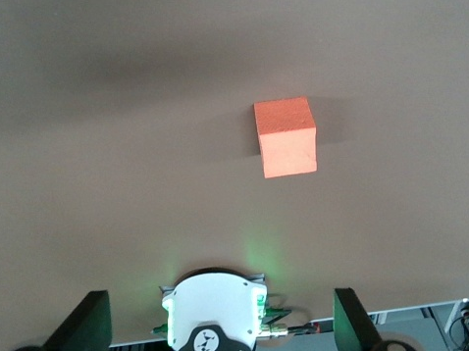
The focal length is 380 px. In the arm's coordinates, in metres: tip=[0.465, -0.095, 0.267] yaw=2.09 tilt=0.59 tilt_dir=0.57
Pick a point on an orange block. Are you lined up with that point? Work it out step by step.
Orange block: pixel (286, 125)
Spot straight below the gripper: (223, 35)
Gap right in the image ≈ 0.062 m
Gap up in the image ≈ -0.083 m
Image right, in the arm's axes = (cos(yaw), sin(yaw)) = (cos(2.09), sin(2.09)) = (-0.496, 0.868)
Image up, in the arm's axes = (-sin(yaw), cos(yaw)) = (-0.868, -0.496)
Move = gap right × image right + gap up × image up = 0.062 × (-0.496, 0.868) + (-0.083) × (-0.868, -0.496) = (0.041, 0.095) m
Target = tip + move = (0.465, -0.095) + (0.041, 0.095) = (0.506, 0.000) m
Length of the move = √(0.041² + 0.095²) = 0.103 m
Lined up (within 0.02 m)? 0.103 ≥ 0.02, so no
